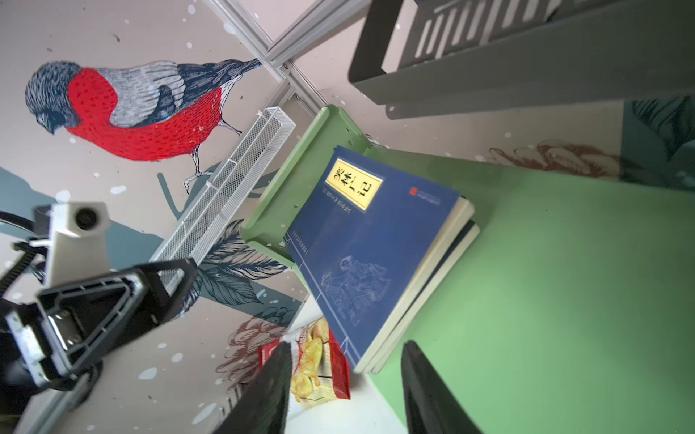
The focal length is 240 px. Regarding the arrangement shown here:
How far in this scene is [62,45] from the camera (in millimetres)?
404

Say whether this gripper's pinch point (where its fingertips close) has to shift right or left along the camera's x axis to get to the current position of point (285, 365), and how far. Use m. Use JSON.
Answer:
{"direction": "left", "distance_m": 0.022}

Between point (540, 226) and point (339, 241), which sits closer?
point (540, 226)

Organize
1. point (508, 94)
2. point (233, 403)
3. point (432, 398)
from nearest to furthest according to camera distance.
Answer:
point (432, 398), point (508, 94), point (233, 403)

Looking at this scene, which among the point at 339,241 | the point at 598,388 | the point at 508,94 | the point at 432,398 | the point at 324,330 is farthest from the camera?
the point at 324,330

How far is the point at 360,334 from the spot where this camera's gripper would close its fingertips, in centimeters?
7.9

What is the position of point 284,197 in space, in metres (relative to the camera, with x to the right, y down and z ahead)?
(-0.077, -0.020, 0.308)

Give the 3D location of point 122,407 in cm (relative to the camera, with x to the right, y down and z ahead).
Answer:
(-51.9, 41.9, 56.6)

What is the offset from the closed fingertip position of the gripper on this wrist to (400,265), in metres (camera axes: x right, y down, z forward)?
(0.037, -0.018, 0.071)

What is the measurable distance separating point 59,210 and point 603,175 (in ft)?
2.129

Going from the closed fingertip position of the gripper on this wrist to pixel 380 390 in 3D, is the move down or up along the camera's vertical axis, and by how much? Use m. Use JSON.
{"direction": "down", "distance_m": 0.071}

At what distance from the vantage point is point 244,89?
0.562 meters

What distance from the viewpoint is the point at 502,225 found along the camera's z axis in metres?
0.179

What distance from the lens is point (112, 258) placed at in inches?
19.73

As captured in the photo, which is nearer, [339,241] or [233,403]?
[339,241]

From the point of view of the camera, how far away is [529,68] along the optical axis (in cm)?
13.4

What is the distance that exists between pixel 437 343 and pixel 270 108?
0.529 meters

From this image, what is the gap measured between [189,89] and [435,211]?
1.879ft

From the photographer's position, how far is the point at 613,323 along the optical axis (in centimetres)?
12.2

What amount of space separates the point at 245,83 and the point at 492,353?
633mm

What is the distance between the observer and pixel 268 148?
553 mm

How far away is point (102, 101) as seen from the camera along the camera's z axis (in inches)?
17.49

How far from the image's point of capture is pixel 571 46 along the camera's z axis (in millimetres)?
114

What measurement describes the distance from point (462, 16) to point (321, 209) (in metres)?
0.211

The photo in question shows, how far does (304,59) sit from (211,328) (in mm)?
665

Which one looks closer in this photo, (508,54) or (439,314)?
(508,54)

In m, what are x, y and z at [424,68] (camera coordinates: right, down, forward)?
(0.053, -0.092, 0.166)
